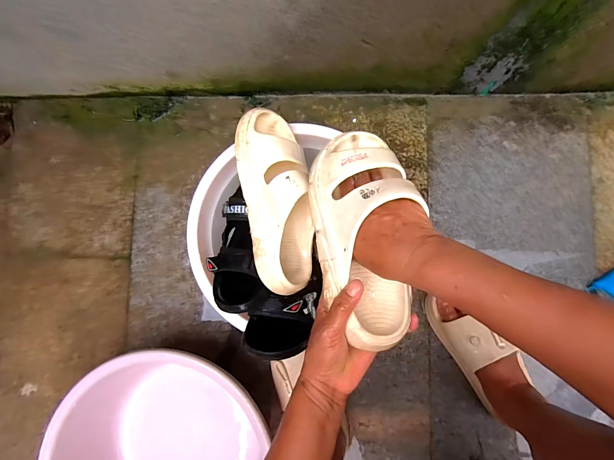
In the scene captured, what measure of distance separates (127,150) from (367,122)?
1.647 feet

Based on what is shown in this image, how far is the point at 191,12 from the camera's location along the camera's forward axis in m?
0.450

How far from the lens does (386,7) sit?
1.427 ft

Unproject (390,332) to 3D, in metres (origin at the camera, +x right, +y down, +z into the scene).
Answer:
(0.089, 0.109, 0.340)

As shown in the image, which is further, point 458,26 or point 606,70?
point 606,70

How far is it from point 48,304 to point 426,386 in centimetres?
79.5

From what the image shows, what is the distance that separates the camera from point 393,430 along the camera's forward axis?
0.590m

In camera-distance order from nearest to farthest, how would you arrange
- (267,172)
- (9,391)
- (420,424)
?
1. (267,172)
2. (420,424)
3. (9,391)

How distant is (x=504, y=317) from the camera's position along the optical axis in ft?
0.867

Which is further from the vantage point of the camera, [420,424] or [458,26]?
[420,424]

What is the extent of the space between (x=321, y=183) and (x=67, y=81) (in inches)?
23.79

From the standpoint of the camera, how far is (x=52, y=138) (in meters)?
0.693

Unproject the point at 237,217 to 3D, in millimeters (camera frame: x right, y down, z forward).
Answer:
(-112, -21, 517)

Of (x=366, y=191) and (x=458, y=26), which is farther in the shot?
(x=458, y=26)

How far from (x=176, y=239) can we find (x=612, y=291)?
81.7 centimetres

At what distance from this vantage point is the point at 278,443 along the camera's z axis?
317mm

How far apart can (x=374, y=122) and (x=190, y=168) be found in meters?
0.388

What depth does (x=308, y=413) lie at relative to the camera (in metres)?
0.327

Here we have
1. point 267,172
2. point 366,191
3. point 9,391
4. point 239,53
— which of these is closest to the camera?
point 366,191

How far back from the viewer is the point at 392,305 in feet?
1.175

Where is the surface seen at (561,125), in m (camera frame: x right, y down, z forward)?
(0.490, -0.201, 0.616)

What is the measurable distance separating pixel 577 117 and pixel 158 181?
32.92 inches

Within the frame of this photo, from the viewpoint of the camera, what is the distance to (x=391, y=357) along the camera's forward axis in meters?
0.603
